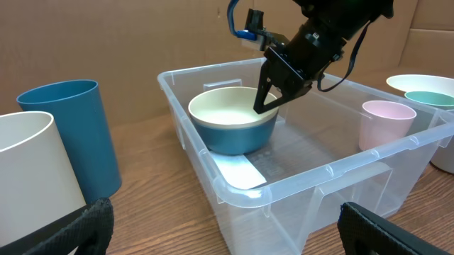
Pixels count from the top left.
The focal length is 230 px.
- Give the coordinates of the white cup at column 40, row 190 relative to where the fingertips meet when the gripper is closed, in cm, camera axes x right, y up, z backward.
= [-16.9, -2.3, -11.0]
